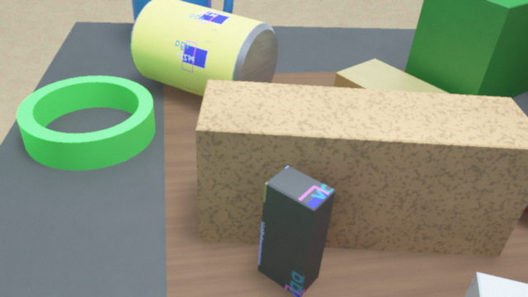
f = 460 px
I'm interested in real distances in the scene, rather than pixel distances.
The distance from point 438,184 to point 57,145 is 242 mm.
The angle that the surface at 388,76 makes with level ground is 0 deg.
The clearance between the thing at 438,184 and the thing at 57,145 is 64 mm.
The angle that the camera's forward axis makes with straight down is 54 deg.
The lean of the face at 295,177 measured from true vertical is 90 deg.
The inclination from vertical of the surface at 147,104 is 89 deg.
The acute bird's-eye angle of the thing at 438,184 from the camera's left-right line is 1 deg.
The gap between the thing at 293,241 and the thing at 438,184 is 4 mm.
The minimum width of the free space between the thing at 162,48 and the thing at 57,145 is 22 mm.
